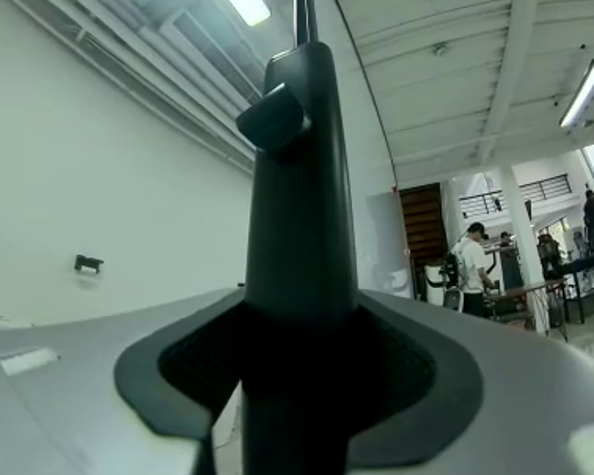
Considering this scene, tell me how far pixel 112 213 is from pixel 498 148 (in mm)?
4593

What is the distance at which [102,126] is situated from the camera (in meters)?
1.291

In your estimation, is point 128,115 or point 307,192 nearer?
point 307,192

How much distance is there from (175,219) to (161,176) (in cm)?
37.2

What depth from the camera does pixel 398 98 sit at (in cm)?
192.5

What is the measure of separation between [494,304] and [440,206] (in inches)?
77.47

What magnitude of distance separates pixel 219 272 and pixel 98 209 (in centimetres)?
121.7

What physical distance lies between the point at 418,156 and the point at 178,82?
3093mm

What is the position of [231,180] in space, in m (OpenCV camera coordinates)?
(-0.734, -0.621, 2.541)

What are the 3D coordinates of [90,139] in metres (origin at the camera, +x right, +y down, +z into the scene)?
(-1.427, -0.582, 1.223)

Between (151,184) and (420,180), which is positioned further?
(420,180)

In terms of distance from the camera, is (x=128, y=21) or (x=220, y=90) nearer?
(x=128, y=21)

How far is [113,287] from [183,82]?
1.557 m

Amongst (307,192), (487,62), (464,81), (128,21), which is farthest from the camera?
(464,81)

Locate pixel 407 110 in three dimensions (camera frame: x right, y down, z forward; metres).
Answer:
(1.181, -1.278, 2.096)

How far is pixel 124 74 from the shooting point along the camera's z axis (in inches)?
52.29

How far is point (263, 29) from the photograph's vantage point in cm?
125.1

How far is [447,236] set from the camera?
4032 millimetres

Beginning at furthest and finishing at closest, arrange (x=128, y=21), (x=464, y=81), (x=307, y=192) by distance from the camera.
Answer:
1. (x=464, y=81)
2. (x=128, y=21)
3. (x=307, y=192)

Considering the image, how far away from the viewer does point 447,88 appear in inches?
68.81

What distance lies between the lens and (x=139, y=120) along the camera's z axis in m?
1.548

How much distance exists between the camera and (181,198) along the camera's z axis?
1947 mm

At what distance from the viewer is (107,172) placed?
1.364 m
